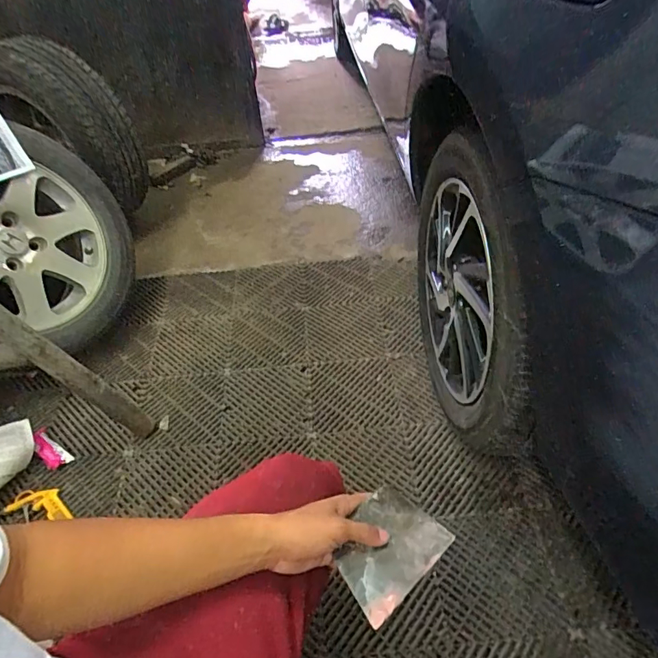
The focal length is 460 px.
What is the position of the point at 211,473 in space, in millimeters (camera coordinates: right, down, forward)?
(-246, 301, 968)

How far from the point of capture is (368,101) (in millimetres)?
2241

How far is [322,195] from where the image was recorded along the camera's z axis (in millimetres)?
1709

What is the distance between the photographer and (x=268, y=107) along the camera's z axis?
2.264 m

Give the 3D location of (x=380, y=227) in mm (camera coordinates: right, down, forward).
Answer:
(171, -337, 1541)

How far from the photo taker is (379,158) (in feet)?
5.989

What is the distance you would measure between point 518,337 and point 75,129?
1295 millimetres

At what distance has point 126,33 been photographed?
5.734ft

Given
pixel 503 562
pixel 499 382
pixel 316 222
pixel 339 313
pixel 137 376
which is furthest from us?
pixel 316 222

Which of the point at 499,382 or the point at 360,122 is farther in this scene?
the point at 360,122

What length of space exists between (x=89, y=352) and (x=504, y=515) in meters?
1.020

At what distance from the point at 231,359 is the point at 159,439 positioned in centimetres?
26.2

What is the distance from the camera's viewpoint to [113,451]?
1.022 meters

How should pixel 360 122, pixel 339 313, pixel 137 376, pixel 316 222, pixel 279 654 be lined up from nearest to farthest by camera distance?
pixel 279 654 → pixel 137 376 → pixel 339 313 → pixel 316 222 → pixel 360 122

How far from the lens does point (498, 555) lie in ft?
2.725

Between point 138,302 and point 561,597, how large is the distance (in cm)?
121.7

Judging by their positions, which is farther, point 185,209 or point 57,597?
point 185,209

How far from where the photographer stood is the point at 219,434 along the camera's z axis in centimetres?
102.7

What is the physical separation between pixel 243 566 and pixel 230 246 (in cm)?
117.9

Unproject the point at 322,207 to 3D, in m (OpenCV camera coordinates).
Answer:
(-0.024, -0.433, 1.661)

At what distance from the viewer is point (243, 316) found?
1273 millimetres

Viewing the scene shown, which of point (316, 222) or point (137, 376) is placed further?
point (316, 222)

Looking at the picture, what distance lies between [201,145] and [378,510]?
1.809m
